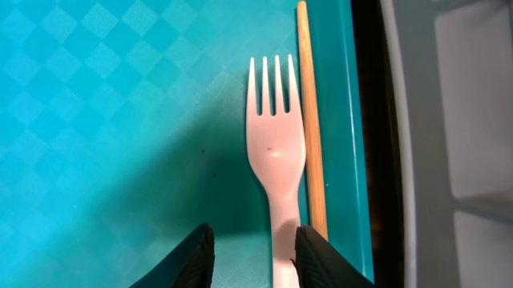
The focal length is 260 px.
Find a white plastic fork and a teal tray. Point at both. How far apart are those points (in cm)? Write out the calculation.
White plastic fork: at (276, 152), depth ≈ 11.4 cm
Teal tray: at (97, 96), depth ≈ 11.7 cm
Difference in the image plane ≈ 8.5 cm
Depth difference = 11.7 − 11.4 = 0.3 cm
Straight-line distance = √(difference in the image plane² + depth difference²) = √(8.5² + 0.3²) = 8.5 cm
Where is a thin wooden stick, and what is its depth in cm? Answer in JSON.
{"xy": [312, 120], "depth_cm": 11.6}
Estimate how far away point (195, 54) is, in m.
0.118
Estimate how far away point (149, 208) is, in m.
0.117
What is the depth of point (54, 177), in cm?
11.6
